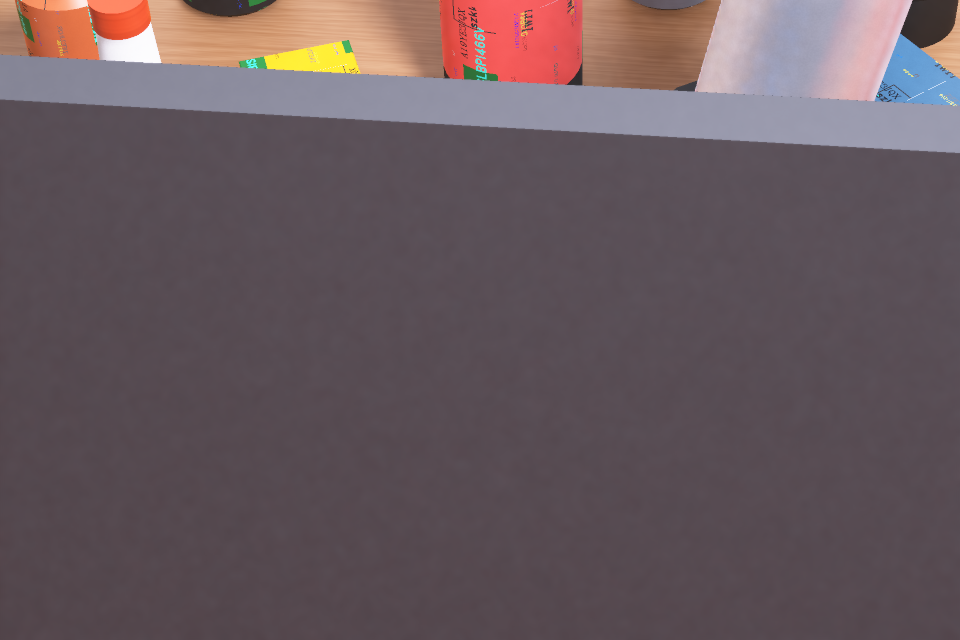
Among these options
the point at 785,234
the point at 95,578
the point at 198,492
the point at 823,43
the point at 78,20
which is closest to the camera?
the point at 785,234

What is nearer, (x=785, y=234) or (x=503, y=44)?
(x=785, y=234)

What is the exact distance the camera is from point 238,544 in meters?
0.751

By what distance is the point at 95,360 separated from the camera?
26.96 inches

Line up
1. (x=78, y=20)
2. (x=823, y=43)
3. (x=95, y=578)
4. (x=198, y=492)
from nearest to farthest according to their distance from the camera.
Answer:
(x=198, y=492) < (x=95, y=578) < (x=823, y=43) < (x=78, y=20)

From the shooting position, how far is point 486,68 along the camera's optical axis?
4.122 ft

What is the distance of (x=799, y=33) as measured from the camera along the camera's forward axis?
882mm

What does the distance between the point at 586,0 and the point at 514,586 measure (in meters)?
0.728

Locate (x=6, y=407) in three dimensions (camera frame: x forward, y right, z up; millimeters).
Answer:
(709, -163, -30)

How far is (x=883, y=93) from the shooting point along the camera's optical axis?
128.1 centimetres

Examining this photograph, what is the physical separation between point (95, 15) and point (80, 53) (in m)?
0.206

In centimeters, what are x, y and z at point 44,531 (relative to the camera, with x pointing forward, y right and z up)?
(76.0, -16.0, -7.8)

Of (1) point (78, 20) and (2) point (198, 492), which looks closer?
(2) point (198, 492)

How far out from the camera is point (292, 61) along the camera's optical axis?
132.4cm

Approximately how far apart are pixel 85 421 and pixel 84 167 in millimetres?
122

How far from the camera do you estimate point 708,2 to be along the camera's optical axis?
1.395 meters

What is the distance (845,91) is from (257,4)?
590 millimetres

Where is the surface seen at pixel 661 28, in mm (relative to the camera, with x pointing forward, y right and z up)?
(1378, 121, 195)

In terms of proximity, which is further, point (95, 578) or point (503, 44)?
point (503, 44)

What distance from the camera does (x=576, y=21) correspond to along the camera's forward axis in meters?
1.259

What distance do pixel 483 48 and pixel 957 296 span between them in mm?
668

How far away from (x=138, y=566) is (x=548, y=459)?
17.5 centimetres

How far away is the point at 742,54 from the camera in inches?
35.72
